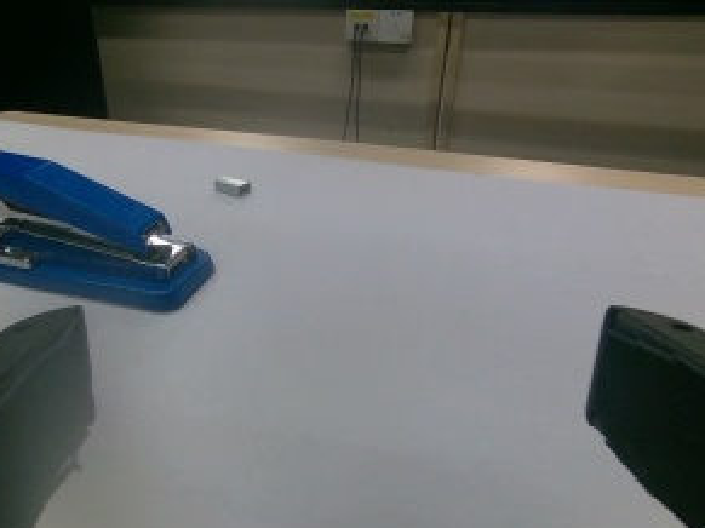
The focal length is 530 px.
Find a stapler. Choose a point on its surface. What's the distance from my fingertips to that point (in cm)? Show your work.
Where the fingertips would meet: pixel (331, 320), depth ≈ 11.2 cm
Stapler: pixel (81, 243), depth ≈ 27.6 cm
Ahead = object depth - fingertip depth = 27.6 - 11.2 = 16.4 cm
Right of the fingertips ≈ -11.9 cm
Down from the fingertips ≈ -3.1 cm
Straight-line distance = sqrt(ahead^2 + right^2 + down^2) = sqrt(16.4^2 + (-11.9)^2 + (-3.1)^2) = 20.5 cm
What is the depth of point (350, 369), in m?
0.223
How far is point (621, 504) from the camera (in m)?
0.168
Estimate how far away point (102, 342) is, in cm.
24.4
